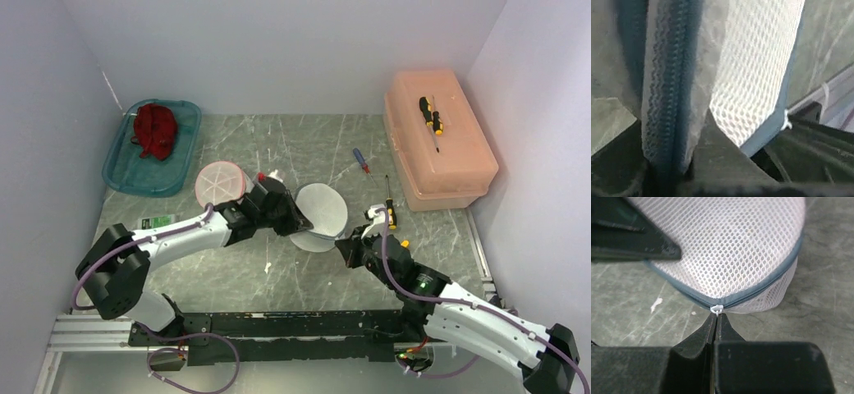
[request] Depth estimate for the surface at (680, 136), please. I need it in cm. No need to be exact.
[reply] 9 centimetres
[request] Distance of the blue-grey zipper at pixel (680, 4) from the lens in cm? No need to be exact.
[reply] 8 centimetres
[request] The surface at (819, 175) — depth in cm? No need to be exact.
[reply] 21 centimetres
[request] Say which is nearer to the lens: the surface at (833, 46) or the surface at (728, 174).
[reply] the surface at (728, 174)
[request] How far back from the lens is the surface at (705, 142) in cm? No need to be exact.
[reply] 9 centimetres
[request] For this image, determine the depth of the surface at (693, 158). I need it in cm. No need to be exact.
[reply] 9 centimetres
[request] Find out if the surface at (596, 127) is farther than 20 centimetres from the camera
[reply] yep
